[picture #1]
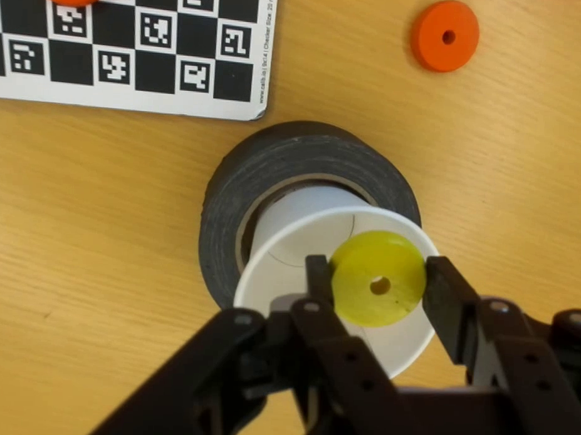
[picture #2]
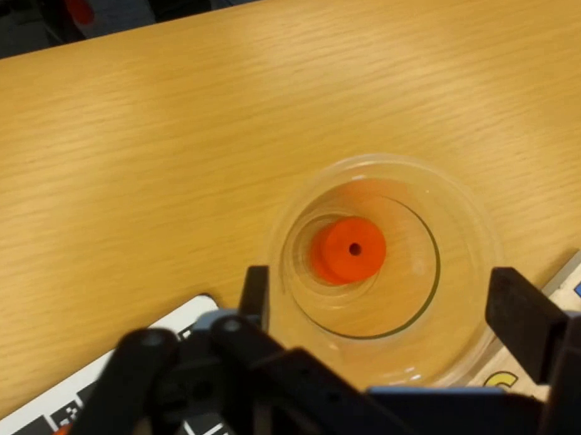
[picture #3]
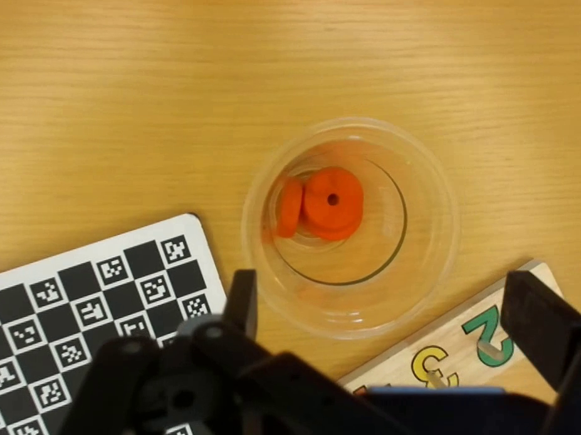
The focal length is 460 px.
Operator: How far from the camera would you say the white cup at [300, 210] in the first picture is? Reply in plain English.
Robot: The white cup at [300, 210] in the first picture has a depth from the camera of 7.5in.
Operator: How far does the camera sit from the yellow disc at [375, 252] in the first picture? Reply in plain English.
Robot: The camera depth at the yellow disc at [375, 252] in the first picture is 6.4in.
